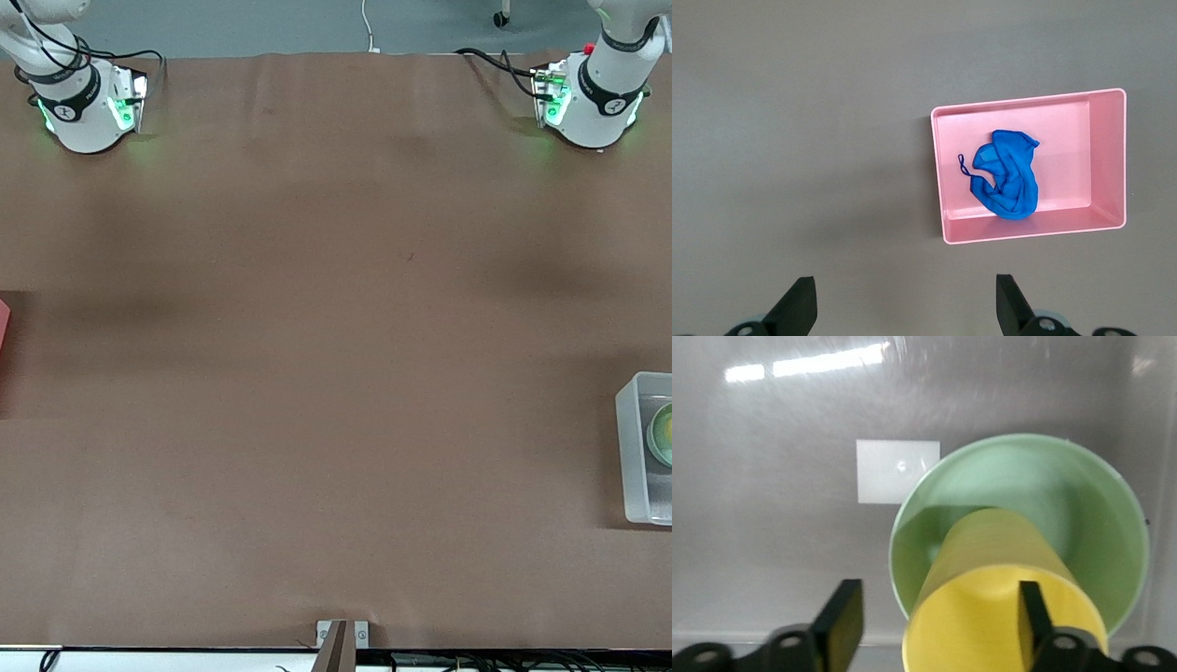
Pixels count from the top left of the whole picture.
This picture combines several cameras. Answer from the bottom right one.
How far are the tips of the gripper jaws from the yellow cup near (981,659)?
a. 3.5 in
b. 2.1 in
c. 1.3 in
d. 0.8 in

b.

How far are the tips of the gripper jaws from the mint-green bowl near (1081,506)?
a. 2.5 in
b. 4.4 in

b.

